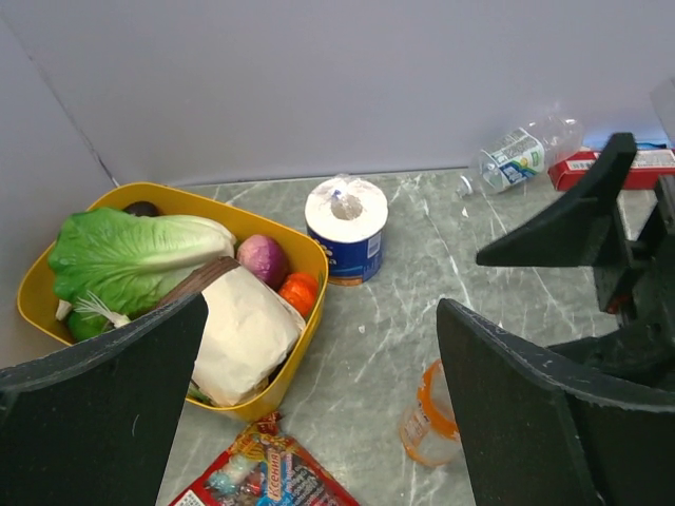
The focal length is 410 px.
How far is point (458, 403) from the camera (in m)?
0.121
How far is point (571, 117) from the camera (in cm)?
63.4
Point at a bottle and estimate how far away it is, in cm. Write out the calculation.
Pixel: (523, 153)
Opposite edges: (507, 134), (528, 177)
Apparent size = sqrt((528 - 507)^2 + (177 - 134)^2) = 48 px
Actual size: about 7.2 cm
Depth = focal length * actual size / apparent size = 410 * 7.2 / 48 = 61.5 cm
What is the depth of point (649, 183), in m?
0.645
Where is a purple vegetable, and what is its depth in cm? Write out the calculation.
Pixel: (261, 253)
Opposite edges: (244, 241), (286, 275)
Apparent size = sqrt((286 - 244)^2 + (275 - 241)^2) = 54 px
Actual size: about 6.2 cm
Depth = focal length * actual size / apparent size = 410 * 6.2 / 54 = 47.1 cm
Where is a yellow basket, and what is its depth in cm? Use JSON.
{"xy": [36, 300], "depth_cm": 44.7}
